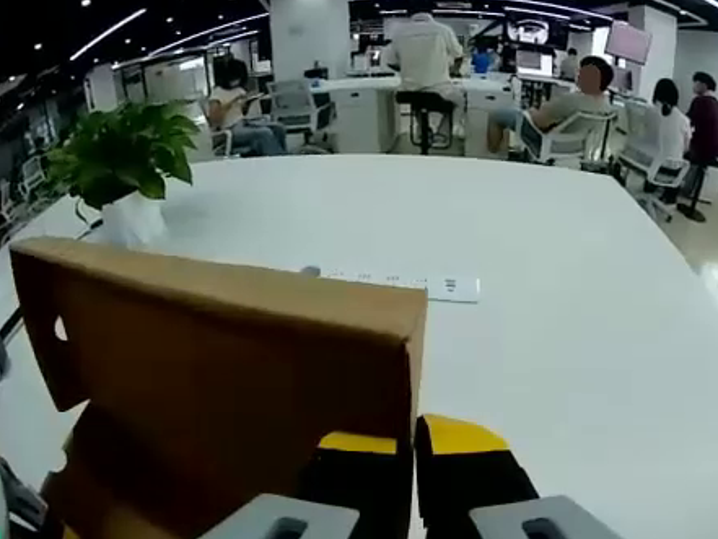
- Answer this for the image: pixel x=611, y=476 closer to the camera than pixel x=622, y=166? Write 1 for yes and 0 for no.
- 1
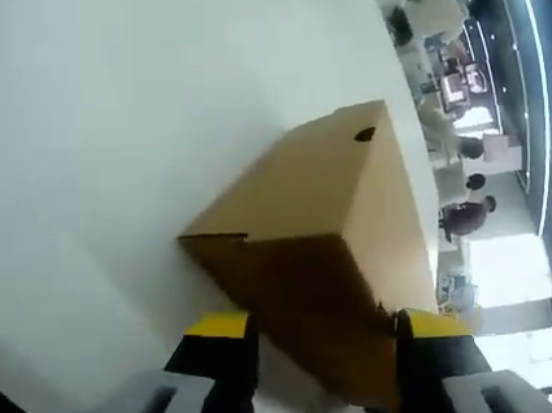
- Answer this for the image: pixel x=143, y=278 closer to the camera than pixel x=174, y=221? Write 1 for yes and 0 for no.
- 1
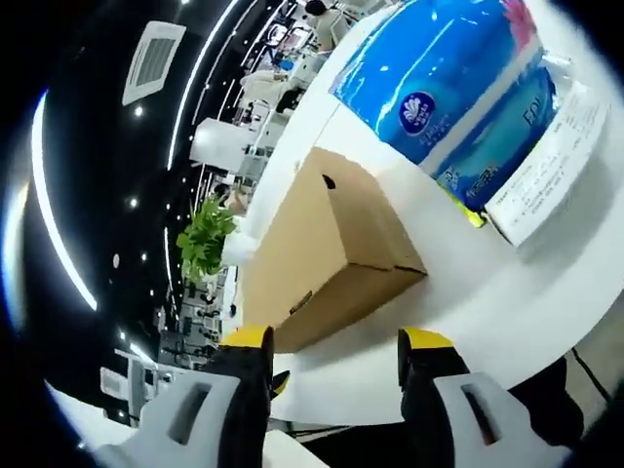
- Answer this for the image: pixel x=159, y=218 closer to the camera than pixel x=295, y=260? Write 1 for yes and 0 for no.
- 0
